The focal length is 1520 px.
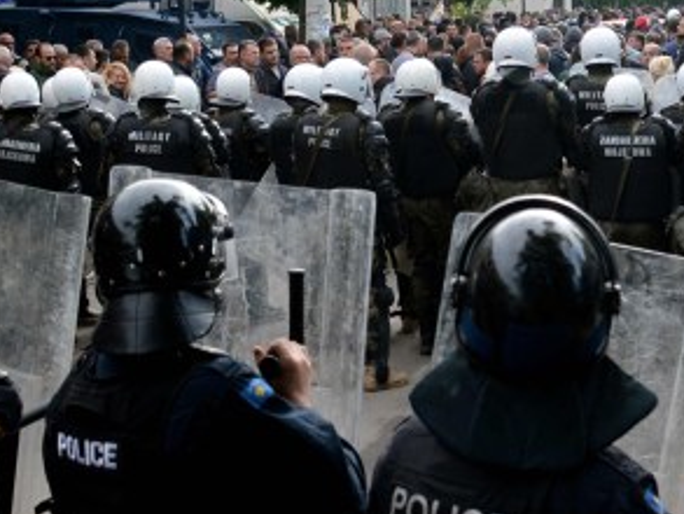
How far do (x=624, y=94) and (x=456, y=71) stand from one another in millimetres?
6251

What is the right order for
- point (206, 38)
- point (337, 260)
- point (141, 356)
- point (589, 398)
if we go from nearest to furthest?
point (589, 398), point (141, 356), point (337, 260), point (206, 38)

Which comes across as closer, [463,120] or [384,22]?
[463,120]

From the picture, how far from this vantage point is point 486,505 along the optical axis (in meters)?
2.58

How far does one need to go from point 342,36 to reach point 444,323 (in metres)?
14.3

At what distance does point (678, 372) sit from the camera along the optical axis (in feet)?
13.0

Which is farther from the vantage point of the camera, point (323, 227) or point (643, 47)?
point (643, 47)

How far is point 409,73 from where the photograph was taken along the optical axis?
9934 millimetres

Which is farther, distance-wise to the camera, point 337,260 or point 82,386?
point 337,260

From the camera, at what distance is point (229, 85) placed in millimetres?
11155

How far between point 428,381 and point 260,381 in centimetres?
54

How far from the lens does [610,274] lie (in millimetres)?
2740

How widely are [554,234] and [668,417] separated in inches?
56.7

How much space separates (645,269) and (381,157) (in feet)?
17.8

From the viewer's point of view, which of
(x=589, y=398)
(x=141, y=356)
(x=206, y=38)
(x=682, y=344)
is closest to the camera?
(x=589, y=398)

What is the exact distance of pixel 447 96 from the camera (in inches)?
428

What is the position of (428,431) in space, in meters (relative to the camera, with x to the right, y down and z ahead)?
(0.16, 0.31, 2.74)

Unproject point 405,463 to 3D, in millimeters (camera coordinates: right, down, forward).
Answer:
(114, 367, 2748)

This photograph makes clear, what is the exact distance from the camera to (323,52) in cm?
1490

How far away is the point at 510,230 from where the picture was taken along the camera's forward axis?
2732 mm

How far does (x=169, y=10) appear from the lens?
950 inches

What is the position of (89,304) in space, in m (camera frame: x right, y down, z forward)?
(-1.91, 0.36, 11.97)

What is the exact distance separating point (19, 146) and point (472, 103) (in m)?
2.97
